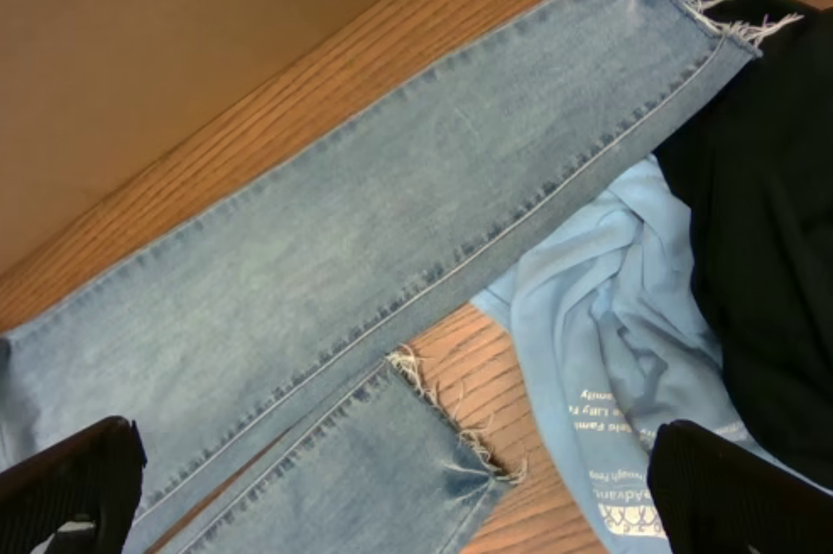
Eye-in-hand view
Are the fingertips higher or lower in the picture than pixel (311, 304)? Lower.
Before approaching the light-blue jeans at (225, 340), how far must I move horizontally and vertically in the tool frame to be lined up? Left 13.8 cm, down 17.8 cm.
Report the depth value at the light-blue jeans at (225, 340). 43.8 cm.
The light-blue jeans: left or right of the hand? Left.
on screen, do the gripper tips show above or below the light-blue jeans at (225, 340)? Below.
